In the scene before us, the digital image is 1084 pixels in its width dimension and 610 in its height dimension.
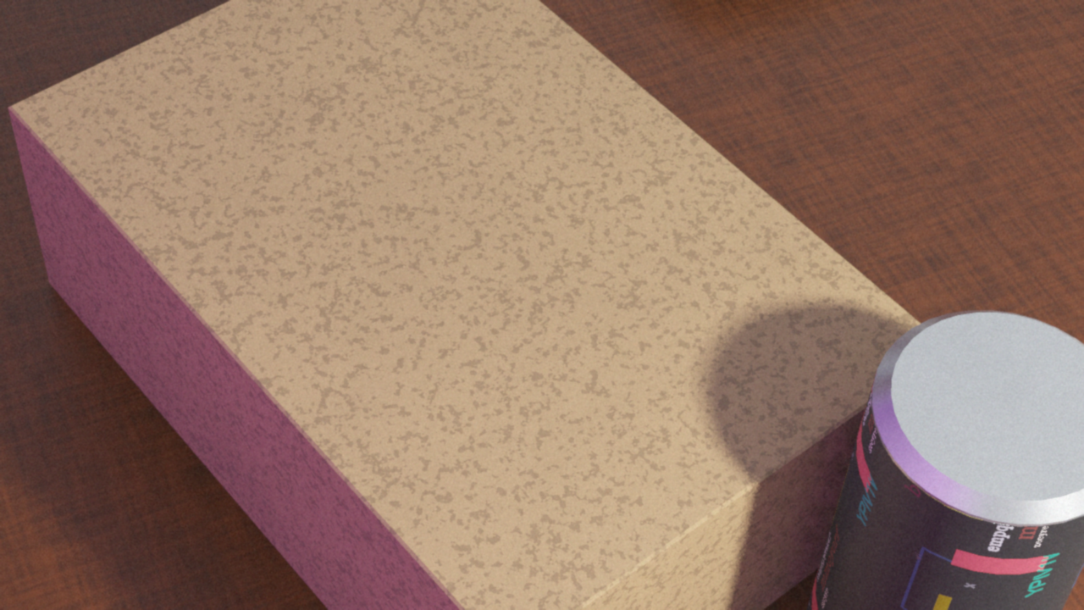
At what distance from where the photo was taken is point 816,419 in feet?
1.707

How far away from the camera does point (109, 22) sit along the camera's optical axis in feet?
2.389

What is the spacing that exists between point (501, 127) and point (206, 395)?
0.391 feet

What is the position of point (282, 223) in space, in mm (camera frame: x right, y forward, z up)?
(-75, 556, 24)

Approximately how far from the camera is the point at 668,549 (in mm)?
494

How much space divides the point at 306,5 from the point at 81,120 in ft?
0.273

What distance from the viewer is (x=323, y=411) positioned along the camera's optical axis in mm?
515

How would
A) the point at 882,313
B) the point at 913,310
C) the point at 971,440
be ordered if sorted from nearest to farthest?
the point at 971,440 < the point at 882,313 < the point at 913,310

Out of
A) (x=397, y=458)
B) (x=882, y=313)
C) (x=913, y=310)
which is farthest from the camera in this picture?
(x=913, y=310)

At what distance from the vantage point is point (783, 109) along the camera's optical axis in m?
0.714

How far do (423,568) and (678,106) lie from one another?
278 mm

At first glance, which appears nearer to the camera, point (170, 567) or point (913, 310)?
point (170, 567)

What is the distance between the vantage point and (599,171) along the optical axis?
57.5 cm

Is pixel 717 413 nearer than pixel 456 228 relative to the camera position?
Yes

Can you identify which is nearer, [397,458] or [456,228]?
[397,458]

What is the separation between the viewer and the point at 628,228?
561mm

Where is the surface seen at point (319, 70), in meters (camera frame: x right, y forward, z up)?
(-0.069, 0.597, 0.072)

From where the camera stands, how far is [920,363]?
485 mm

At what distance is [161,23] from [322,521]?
10.60 inches

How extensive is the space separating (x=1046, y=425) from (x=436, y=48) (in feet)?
0.762

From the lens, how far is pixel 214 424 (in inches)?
22.49

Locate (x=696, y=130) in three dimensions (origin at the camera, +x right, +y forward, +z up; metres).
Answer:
(0.056, 0.705, 0.064)

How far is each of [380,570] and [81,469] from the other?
0.133 m
